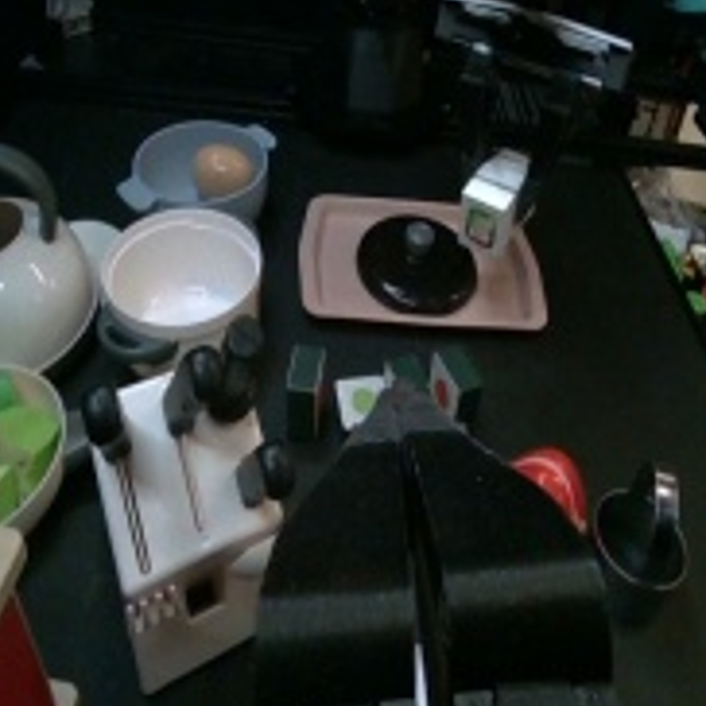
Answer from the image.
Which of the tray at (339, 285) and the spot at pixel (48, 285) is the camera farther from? tray at (339, 285)
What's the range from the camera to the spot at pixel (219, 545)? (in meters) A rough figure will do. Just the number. 0.33
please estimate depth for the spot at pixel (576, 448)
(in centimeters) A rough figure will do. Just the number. 51
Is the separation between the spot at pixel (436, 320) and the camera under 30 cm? No.
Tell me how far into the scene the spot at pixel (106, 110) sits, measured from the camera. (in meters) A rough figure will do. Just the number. 0.80
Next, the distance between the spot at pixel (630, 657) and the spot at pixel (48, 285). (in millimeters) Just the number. 479
